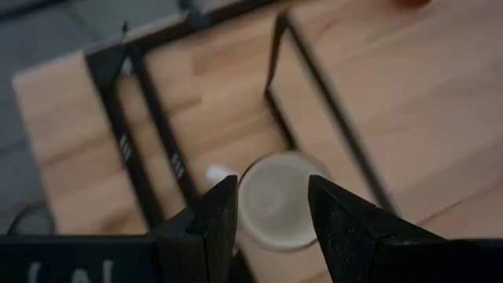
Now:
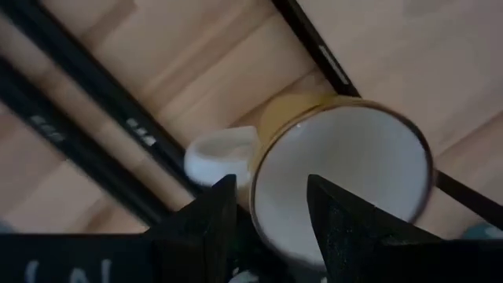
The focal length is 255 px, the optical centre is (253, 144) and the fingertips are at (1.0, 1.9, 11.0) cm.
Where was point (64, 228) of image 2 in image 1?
[89, 224]
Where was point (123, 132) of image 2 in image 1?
[166, 164]
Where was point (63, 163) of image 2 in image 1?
[120, 172]
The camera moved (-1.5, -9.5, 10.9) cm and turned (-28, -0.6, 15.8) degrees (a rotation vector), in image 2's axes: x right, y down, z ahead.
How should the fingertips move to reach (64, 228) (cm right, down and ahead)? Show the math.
Match in image 1: (89, 224)
Lens distortion: small
With the camera's turn undone = (89, 224) rotated by (28, 0.6, -15.8) degrees = (113, 136)
Disparity in y = 136 - 228 = -92 px
Pixels from centre = 136 - 144 = -8 px
Depth = (focal length * move down - pixels from centre * move ahead) / disparity = (255 * (-9.5) - (-8) * 10.9) / (-92) = (-2422.5 - (-87.2)) / (-92) = -2335.3 / (-92) = 25.4 cm
Right of the camera: about -19.1 cm
Down from the camera: about 8.5 cm
From the fingertips = (right, down, depth) - fingertips = (-19.1, 8.5, 25.4) - (1.0, 1.9, 11.0) = (-20.1, 6.6, 14.4) cm
Between the fingers? no
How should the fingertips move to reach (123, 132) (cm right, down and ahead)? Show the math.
Match in image 1: (166, 164)
Lens distortion: small
With the camera's turn undone = (166, 164) rotated by (28, 0.6, -15.8) degrees = (155, 60)
Disparity in y = 60 - 132 = -72 px
Pixels from centre = 60 - 144 = -84 px
Depth = (focal length * move down - pixels from centre * move ahead) / disparity = (255 * (-9.5) - (-84) * 10.9) / (-72) = (-2422.5 - (-915.6)) / (-72) = -1506.9 / (-72) = 20.9 cm
Right of the camera = (x - centre x) * depth / focal length = (123 - 253) * 20.9 / 255 = -10.7 cm
Down from the camera = (y - centre y) * depth / focal length = (132 - 144) * 20.9 / 255 = -1.0 cm
From the fingertips = (right, down, depth) - fingertips = (-10.7, -1.0, 20.9) - (1.0, 1.9, 11.0) = (-11.7, -2.9, 9.9) cm
Between the fingers? no
